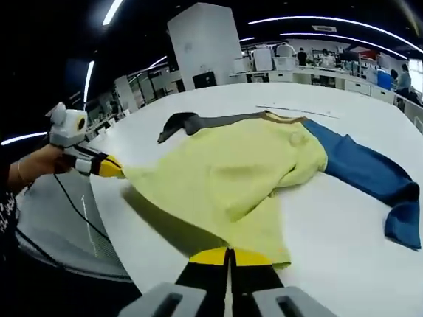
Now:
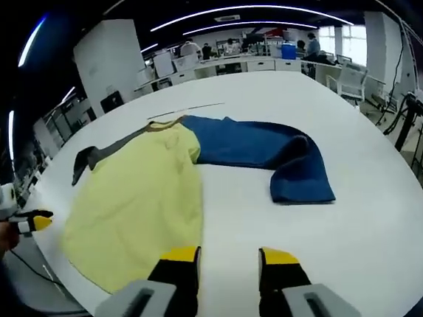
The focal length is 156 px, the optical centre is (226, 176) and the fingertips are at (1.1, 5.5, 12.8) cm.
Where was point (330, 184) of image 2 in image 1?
[419, 232]
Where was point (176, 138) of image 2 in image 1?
[301, 137]
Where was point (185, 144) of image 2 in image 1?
[311, 147]
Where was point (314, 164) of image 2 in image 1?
[415, 210]
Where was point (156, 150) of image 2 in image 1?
[277, 140]
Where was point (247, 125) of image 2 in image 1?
[366, 151]
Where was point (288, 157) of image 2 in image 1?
[402, 198]
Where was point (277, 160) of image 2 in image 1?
[394, 197]
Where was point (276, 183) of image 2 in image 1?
[391, 219]
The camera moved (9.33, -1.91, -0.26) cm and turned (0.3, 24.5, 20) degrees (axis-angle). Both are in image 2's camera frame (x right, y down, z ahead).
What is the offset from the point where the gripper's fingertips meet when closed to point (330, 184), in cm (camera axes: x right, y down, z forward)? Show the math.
Match in image 1: (419, 232)
Lens distortion: too large to triangulate
Depth by eye ≈ 18.0 cm
Right of the camera ≈ 14.4 cm
Down from the camera ≈ 1.2 cm
Offset = (right, down, depth) - fingertips = (14.4, 1.2, 18.0) - (1.1, 5.5, 12.8) = (13.3, -4.3, 5.2) cm
If I closed now, would that point be between the fingertips? no
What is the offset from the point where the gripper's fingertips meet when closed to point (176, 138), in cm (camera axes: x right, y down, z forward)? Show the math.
Match in image 1: (301, 137)
Lens distortion: too large to triangulate
Depth by eye ≈ 31.1 cm
Right of the camera ≈ -10.5 cm
Down from the camera ≈ -8.0 cm
Offset = (right, down, depth) - fingertips = (-10.5, -8.0, 31.1) - (1.1, 5.5, 12.8) = (-11.6, -13.5, 18.3) cm
If I closed now, would that point be between the fingertips? no
